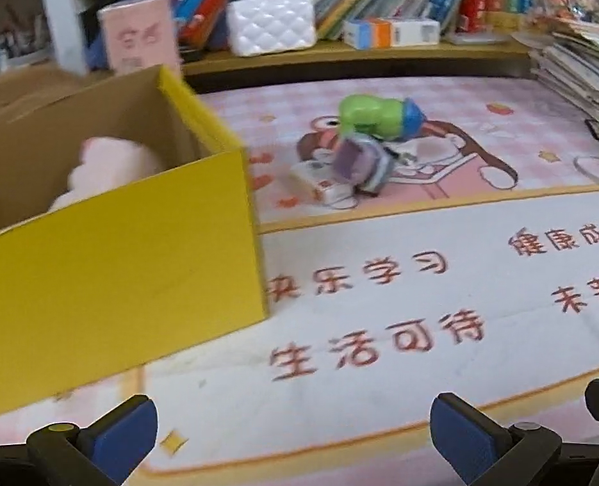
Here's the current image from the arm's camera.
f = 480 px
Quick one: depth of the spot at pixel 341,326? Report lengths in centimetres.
28.9cm
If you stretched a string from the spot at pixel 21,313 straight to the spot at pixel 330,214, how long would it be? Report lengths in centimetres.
24.8cm
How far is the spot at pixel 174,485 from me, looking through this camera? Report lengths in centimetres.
20.7cm
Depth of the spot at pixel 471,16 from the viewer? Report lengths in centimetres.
72.0cm
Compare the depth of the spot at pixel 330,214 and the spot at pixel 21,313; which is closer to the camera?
the spot at pixel 21,313
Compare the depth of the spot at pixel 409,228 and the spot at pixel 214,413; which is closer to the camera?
the spot at pixel 214,413
